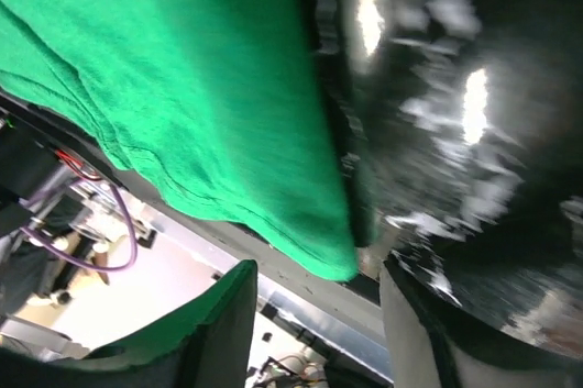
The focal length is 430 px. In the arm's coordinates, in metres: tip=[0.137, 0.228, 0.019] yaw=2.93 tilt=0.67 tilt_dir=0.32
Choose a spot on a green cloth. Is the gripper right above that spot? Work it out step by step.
Green cloth: at (63, 9)
Going straight down, the gripper lands at: (319, 266)
Offset right in the picture ~ -0.076 m
Offset up in the picture ~ 0.069 m
Picture right, in the arm's axes = (cos(yaw), sin(yaw)) = (cos(2.93), sin(2.93)) = (-0.978, 0.210)
Picture up, in the arm's axes = (-sin(yaw), cos(yaw)) = (-0.210, -0.978)
Move = offset right * picture right + offset up * picture up = -0.076 * (-0.978, 0.210) + 0.069 * (-0.210, -0.978) = (0.060, -0.083) m
Target = tip + move = (0.137, 0.228) + (0.060, -0.083) = (0.197, 0.145) m
Distance to move = sqrt(0.060**2 + (-0.083)**2) = 0.102 m
Lined up (within 0.02 m)? 0.102 >= 0.02, so no
